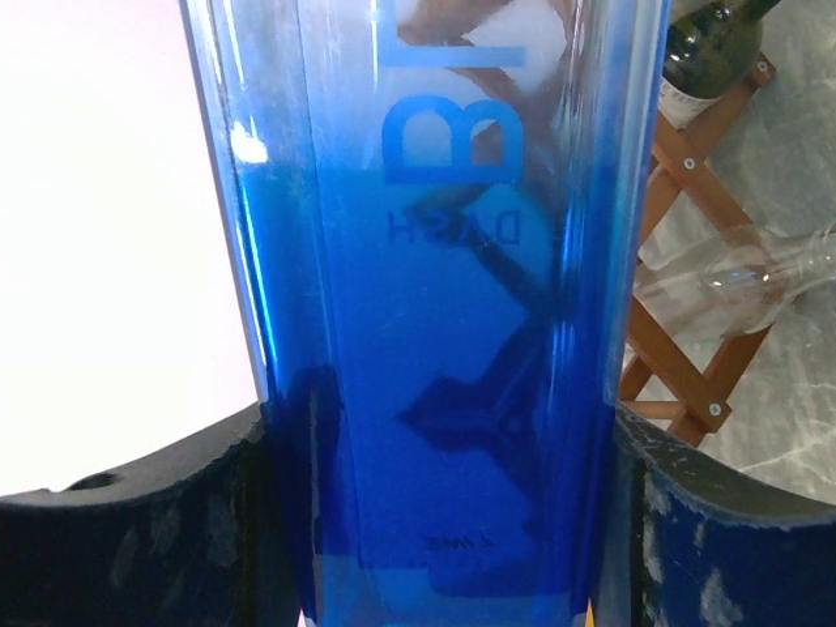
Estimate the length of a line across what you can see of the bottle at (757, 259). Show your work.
True span ≈ 5.6 cm
Edge pixels: (743, 226), (779, 310)
Apparent span = sqrt((779 - 743)^2 + (310 - 226)^2) = 91 px
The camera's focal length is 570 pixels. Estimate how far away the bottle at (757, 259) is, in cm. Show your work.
Depth = focal length * true span / apparent span = 570 * 5.6 / 91 = 35.1 cm
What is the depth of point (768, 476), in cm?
40.3
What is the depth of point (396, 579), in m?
0.102
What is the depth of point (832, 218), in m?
0.353
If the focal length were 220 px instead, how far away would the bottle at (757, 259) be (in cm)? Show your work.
Depth = focal length * true span / apparent span = 220 * 5.6 / 91 = 13.5 cm
